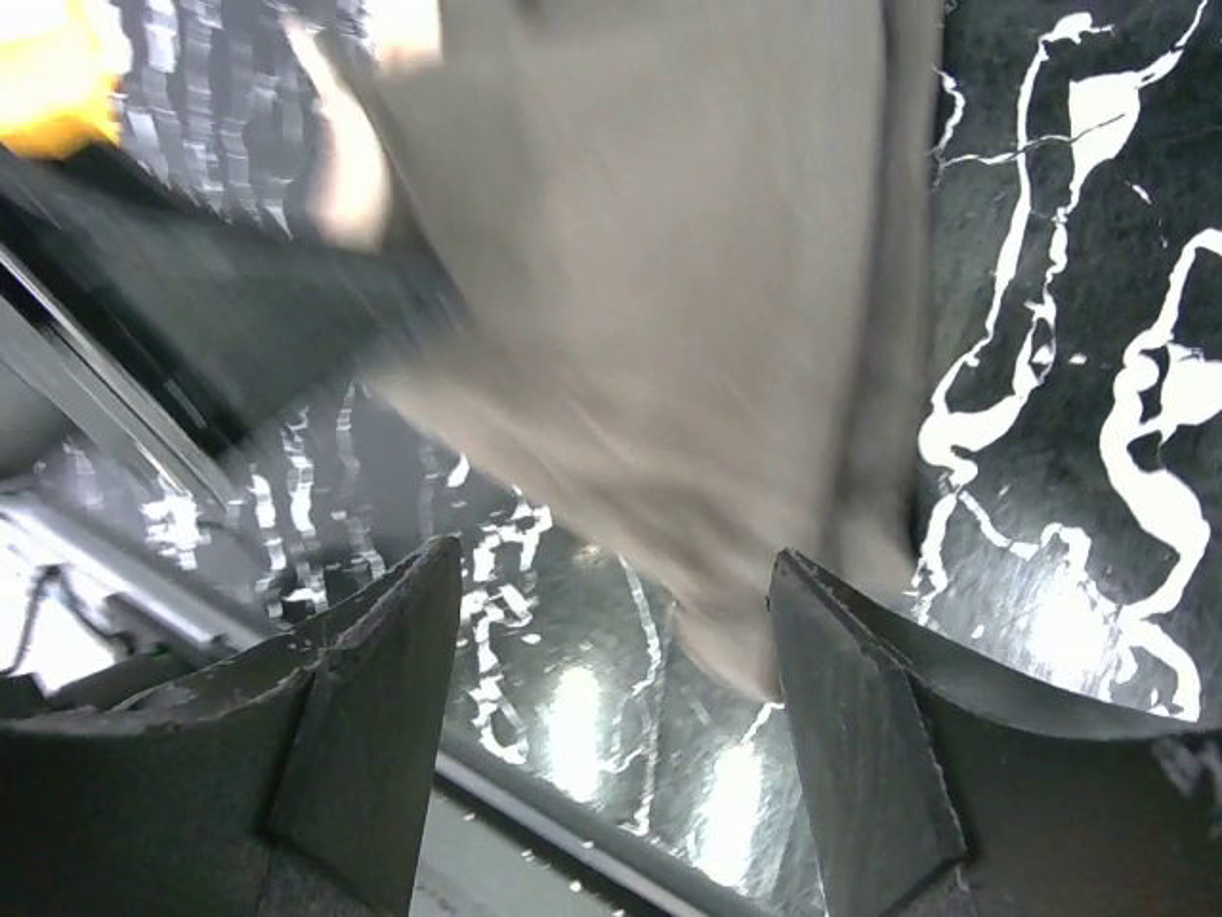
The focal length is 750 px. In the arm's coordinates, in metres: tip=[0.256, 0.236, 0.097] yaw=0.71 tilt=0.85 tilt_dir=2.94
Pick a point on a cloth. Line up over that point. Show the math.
Cloth: pixel (669, 195)
Where the gripper would land: (786, 474)
Gap right in the image ≈ -0.038 m
Gap up in the image ≈ 0.080 m
Image right, in the arm's axes = (cos(yaw), sin(yaw)) = (cos(0.71), sin(0.71)) = (0.758, 0.652)
Image up, in the arm's axes = (-sin(yaw), cos(yaw)) = (-0.652, 0.758)
Move = gap right × image right + gap up × image up = -0.038 × (0.758, 0.652) + 0.080 × (-0.652, 0.758) = (-0.081, 0.036) m
Goal = tip + move = (0.256, 0.236) + (-0.081, 0.036) = (0.175, 0.272) m
Length of the move = √((-0.081)² + 0.036²) = 0.089 m
Lined up already (within 0.02 m)? 0.089 ≥ 0.02, so no
